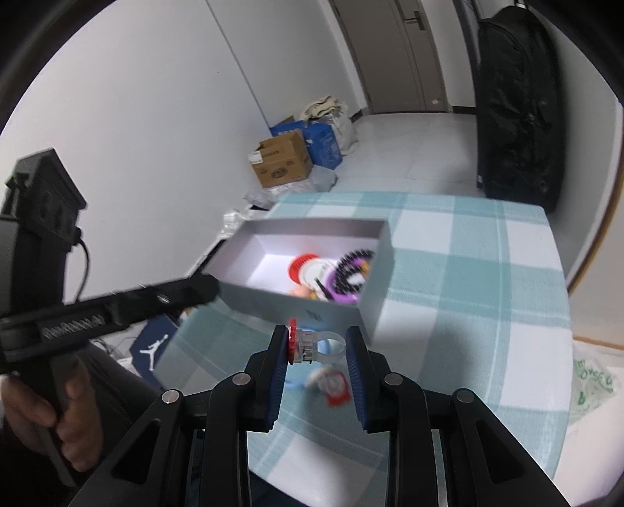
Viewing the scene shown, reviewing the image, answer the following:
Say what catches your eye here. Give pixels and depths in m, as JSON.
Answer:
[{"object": "grey box", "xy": [304, 302], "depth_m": 0.181}, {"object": "checked tablecloth", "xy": [468, 281], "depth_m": 0.204}, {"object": "small red-and-white charm", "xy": [332, 384], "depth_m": 0.174}]

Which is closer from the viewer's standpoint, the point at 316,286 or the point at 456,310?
the point at 456,310

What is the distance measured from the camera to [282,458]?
5.86 inches

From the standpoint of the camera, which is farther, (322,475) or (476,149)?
(476,149)

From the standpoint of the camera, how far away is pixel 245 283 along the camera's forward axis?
305 millimetres

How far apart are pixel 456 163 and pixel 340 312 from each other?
1319 millimetres

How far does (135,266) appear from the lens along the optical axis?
79.7cm

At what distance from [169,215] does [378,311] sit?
102.5 centimetres

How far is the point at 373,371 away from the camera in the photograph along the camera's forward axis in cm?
8.3

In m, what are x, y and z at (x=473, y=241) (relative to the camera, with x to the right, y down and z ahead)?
(0.175, -0.032, 0.231)

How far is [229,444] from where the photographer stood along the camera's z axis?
0.048 metres

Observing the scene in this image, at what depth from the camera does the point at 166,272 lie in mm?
932

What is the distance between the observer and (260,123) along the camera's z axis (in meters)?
1.170

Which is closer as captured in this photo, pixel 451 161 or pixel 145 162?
pixel 145 162

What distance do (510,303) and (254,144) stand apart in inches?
53.35

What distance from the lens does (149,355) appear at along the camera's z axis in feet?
2.307

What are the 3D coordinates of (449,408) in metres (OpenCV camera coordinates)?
(0.044, 0.046, 0.062)

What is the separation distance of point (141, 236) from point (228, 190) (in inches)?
19.76
